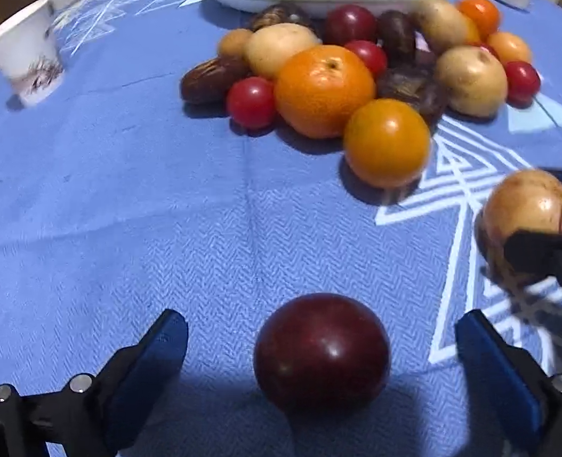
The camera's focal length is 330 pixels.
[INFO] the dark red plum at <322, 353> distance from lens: 7.5cm
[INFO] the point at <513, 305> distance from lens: 10.3cm
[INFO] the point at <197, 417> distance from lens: 9.6cm
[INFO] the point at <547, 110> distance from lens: 16.3cm
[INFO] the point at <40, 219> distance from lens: 14.8cm
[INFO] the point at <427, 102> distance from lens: 14.1cm
